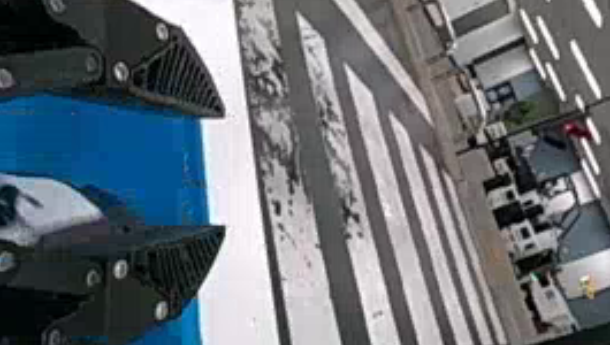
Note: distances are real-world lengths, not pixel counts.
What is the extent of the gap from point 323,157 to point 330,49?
1300 millimetres

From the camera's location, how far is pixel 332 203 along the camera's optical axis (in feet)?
8.92

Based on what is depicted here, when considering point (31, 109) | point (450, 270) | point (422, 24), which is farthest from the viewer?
point (422, 24)

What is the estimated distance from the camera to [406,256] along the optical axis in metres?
3.55

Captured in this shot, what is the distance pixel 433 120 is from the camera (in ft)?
23.11

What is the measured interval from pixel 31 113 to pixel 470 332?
460.3 centimetres

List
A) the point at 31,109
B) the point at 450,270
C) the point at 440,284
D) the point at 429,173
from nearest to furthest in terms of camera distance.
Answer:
the point at 31,109 → the point at 440,284 → the point at 450,270 → the point at 429,173

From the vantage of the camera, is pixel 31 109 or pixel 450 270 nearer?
pixel 31 109

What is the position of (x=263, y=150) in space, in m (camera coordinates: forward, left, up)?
(2.267, 0.172, 0.097)

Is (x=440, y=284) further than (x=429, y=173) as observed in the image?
No

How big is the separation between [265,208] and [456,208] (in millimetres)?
4556

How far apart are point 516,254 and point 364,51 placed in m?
6.07

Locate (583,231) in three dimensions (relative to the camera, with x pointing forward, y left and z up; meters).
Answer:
(9.785, -5.866, -1.250)

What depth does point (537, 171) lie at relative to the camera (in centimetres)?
948.5

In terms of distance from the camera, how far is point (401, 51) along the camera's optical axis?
6939 mm

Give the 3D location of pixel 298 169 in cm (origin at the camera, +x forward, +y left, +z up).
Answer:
(251.9, 2.4, 1.8)

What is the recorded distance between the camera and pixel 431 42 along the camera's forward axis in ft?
27.49

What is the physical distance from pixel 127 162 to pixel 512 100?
986.6 centimetres

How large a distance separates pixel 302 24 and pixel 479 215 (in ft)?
16.27

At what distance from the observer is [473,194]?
740.7 centimetres

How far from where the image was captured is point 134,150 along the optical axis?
0.33 m

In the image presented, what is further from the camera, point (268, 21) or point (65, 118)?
point (268, 21)

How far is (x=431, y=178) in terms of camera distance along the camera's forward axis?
5.47 metres
